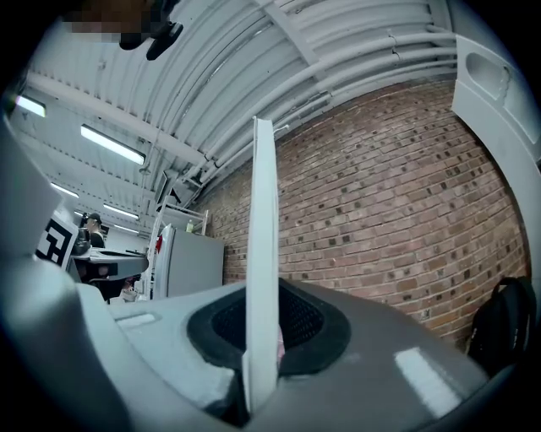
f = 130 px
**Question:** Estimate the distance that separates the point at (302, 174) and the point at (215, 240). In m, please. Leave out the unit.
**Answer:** 0.986

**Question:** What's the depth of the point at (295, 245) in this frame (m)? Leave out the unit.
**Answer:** 0.831

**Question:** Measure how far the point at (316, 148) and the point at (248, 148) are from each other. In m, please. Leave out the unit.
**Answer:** 0.791

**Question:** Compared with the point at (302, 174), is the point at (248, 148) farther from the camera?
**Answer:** Yes.

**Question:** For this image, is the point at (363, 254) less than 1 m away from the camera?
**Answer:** Yes.

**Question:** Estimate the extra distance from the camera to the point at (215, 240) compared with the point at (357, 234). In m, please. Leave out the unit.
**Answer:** 0.570

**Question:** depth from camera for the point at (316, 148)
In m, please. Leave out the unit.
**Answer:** 0.958

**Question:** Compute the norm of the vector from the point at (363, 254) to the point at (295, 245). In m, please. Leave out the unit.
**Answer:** 0.411

